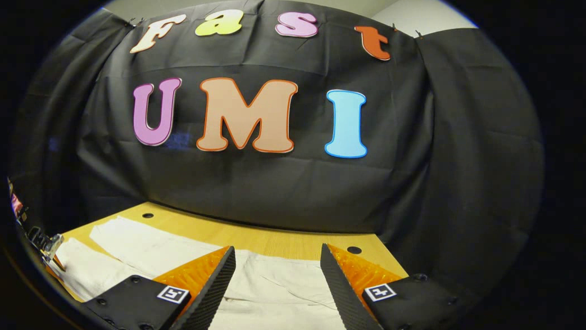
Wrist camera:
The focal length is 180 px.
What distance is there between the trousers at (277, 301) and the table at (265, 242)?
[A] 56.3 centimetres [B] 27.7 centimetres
B
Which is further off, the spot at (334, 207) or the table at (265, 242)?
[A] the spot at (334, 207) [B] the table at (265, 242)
A
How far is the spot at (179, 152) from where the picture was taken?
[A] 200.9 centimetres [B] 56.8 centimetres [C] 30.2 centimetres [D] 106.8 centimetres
B
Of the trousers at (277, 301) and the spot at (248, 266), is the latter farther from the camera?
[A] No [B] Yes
B
